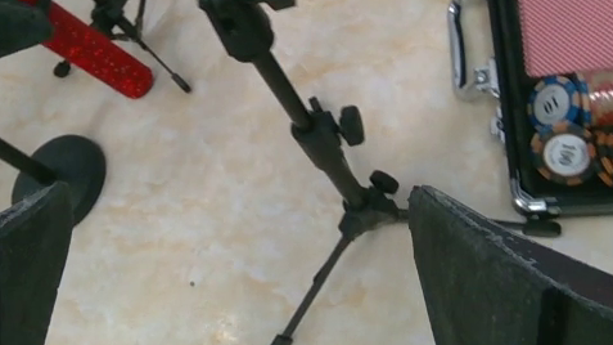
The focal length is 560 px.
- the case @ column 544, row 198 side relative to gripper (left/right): Right
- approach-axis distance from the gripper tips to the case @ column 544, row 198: 10 cm
